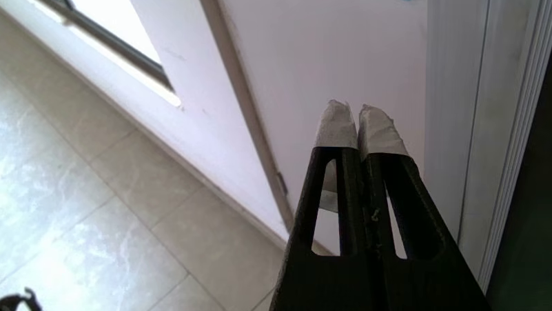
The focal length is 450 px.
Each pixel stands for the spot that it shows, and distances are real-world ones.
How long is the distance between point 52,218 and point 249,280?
105.3 centimetres

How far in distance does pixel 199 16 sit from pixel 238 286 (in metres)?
1.039

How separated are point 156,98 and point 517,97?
154.9 centimetres

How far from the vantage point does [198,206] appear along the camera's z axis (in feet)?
6.241

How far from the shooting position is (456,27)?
22.5 centimetres

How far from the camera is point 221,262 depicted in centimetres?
170.3

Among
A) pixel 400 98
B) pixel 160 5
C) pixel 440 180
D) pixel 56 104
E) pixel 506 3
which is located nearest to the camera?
pixel 506 3

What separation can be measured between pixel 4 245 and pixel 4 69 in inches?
60.64

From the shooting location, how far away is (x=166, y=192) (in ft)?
6.596

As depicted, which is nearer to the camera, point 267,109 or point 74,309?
point 267,109

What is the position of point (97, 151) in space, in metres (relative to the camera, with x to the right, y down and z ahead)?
(-0.892, -0.024, 2.333)

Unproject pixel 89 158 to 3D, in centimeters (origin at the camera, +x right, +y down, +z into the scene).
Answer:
(-92.3, 1.4, 231.2)

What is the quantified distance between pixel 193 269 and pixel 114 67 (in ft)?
2.868

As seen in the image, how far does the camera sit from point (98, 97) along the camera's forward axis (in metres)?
2.624

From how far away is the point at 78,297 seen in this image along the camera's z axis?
1.813 metres

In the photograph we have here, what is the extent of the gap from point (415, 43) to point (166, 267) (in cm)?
147.0

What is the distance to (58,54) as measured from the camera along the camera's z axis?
3049 millimetres

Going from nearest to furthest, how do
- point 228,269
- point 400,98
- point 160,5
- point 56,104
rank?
point 400,98
point 160,5
point 228,269
point 56,104

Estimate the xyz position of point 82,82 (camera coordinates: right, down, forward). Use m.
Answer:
(-1.162, -0.444, 2.786)

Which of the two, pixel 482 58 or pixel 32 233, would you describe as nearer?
pixel 482 58

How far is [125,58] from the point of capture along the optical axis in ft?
5.854

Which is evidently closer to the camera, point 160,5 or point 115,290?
point 160,5

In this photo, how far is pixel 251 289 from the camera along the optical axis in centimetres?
160.0
